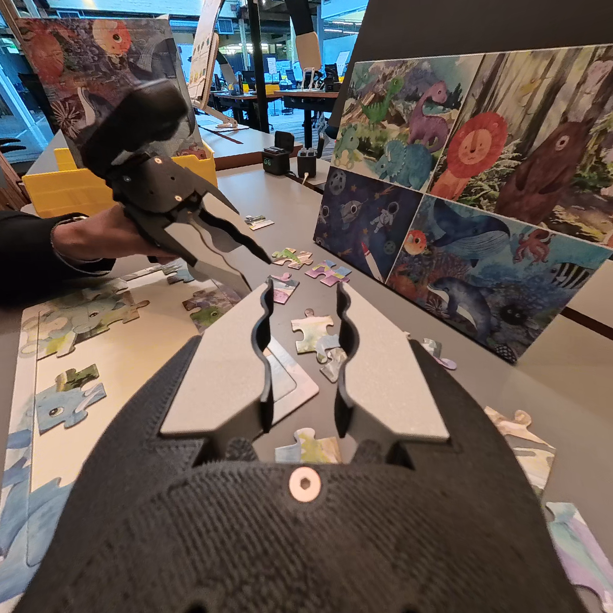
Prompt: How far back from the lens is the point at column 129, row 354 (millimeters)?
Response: 253 mm

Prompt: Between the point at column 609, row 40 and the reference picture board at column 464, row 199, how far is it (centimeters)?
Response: 11.4 cm

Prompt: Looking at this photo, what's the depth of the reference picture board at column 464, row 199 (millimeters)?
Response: 243 mm

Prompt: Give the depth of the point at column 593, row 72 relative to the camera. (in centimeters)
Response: 17.1 cm

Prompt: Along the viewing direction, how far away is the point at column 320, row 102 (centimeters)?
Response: 231.7 cm

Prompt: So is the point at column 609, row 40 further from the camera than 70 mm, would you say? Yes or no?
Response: yes

